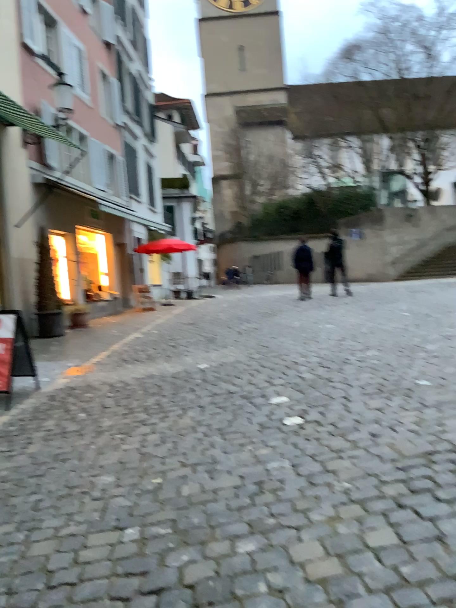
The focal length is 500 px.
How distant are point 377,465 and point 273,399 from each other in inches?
60.2

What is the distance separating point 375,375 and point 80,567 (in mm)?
3074

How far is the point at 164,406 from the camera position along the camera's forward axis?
14.9ft

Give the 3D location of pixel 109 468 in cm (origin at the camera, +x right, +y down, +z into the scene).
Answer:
(-78, 113, 335)

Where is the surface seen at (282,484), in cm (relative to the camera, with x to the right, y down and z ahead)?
(31, 103, 278)

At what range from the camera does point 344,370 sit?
4863 mm

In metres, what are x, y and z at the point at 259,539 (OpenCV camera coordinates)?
(0.15, 1.11, 2.30)

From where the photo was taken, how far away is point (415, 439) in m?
3.11

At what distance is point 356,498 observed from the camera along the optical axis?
2525mm

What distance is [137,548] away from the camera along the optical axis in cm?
238

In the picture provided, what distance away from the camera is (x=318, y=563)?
6.78ft

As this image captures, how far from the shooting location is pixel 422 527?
7.27 feet

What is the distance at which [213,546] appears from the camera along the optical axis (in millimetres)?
2301

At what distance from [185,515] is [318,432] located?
47.4 inches

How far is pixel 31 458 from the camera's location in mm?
3684
